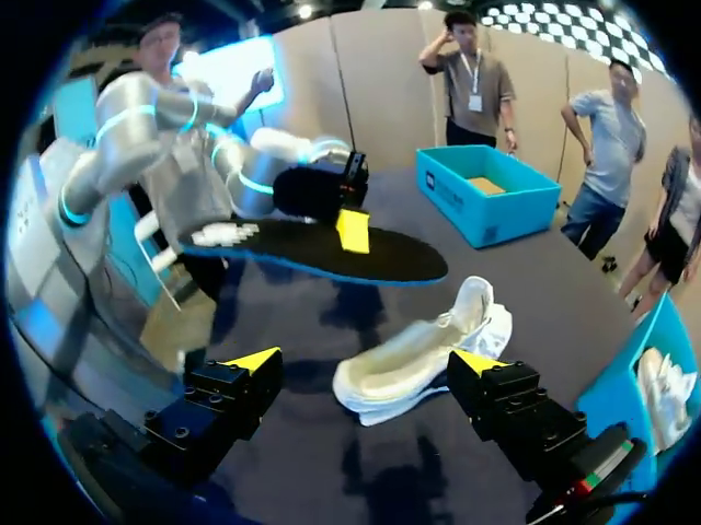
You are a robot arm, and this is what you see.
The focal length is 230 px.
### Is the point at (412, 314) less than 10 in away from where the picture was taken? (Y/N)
N

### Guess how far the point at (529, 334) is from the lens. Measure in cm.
33.1

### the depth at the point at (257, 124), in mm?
1471

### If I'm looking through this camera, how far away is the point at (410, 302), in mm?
428

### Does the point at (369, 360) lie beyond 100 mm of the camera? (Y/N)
Y

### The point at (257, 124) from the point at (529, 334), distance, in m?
2.103

